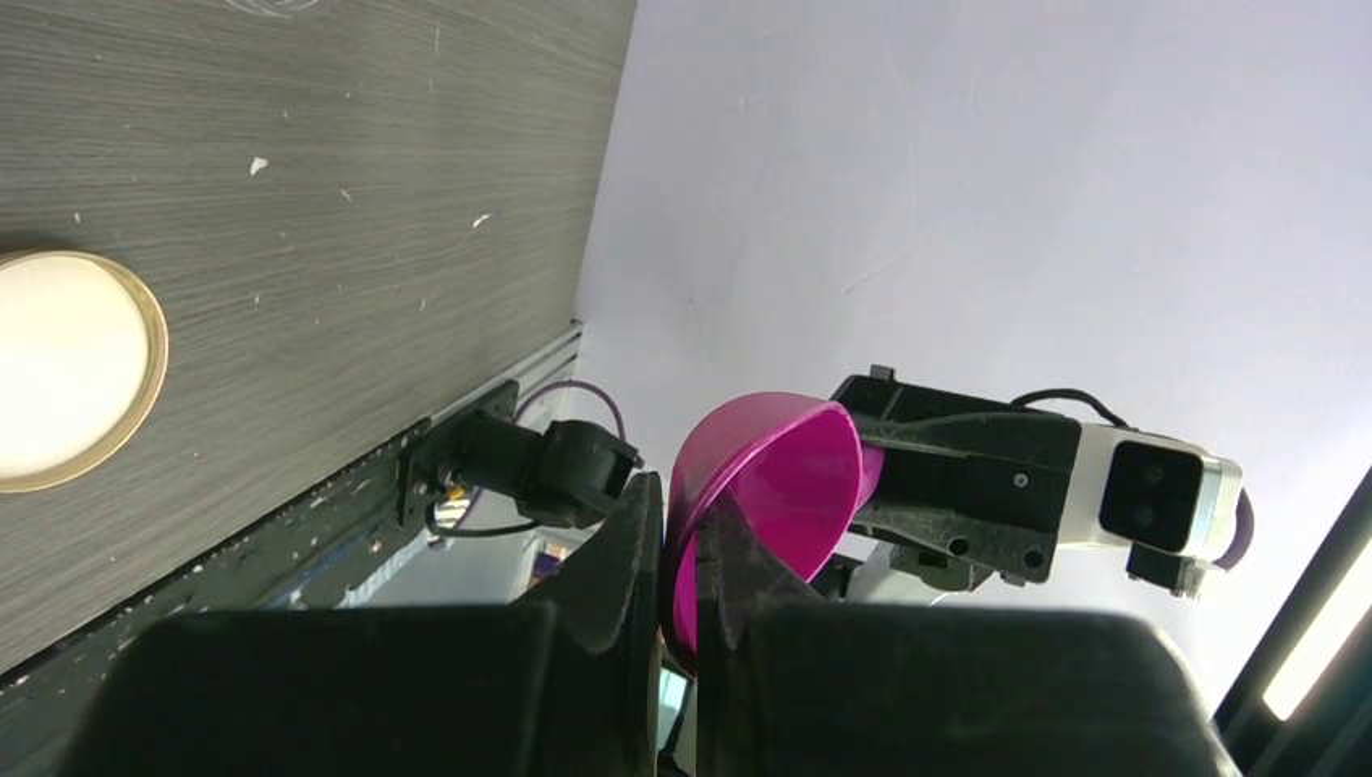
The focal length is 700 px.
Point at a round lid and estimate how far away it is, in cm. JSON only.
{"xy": [83, 324], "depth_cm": 24.7}
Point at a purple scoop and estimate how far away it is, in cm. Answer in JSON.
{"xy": [735, 449], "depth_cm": 12.2}
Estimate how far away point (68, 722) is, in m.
0.297
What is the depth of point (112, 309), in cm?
25.7
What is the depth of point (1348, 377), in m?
0.748
